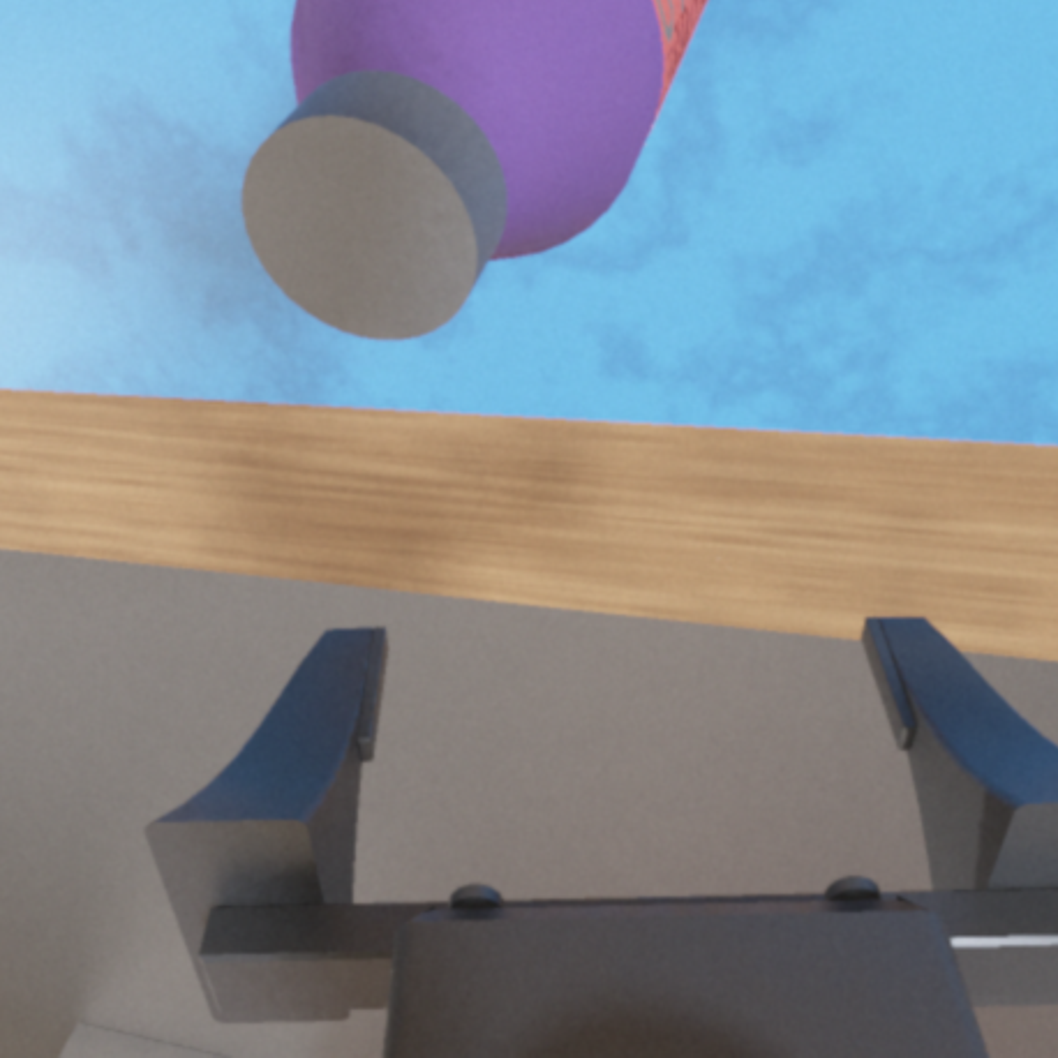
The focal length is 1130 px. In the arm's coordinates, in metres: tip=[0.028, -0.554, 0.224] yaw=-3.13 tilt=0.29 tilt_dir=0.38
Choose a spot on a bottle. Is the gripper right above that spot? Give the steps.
Bottle: pixel (460, 118)
Where the gripper would land: (763, 125)
Gap right in the image ≈ -0.028 m
Gap up in the image ≈ 0.054 m
Image right, in the arm's axes = (cos(yaw), sin(yaw)) = (cos(-3.13), sin(-3.13)) = (-1.000, -0.012)
Image up, in the arm's axes = (-sin(yaw), cos(yaw)) = (0.012, -1.000)
Move = gap right × image right + gap up × image up = -0.028 × (-1.000, -0.012) + 0.054 × (0.012, -1.000) = (0.029, -0.054) m
Target = tip + move = (0.028, -0.554) + (0.029, -0.054) = (0.057, -0.608) m
Length of the move = √(0.029² + (-0.054)²) = 0.061 m
Lined up (within 0.02 m)? 0.061 ≥ 0.02, so no
